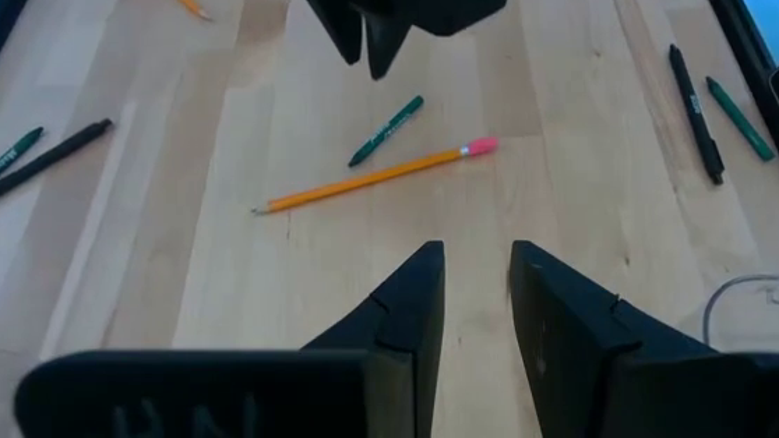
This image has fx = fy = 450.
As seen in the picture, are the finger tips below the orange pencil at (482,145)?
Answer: Yes.
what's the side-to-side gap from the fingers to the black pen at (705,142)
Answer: Should be 8.2 inches right.
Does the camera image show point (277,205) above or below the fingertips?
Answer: Point (277,205) appears above the fingertips in the camera image.
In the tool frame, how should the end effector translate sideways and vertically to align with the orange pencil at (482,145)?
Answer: Go 1.1 inches right and 1.4 inches down.
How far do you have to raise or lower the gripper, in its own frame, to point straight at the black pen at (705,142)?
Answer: It's 1.3 inches down.
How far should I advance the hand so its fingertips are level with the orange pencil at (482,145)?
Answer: 10.5 inches from the fingertips.
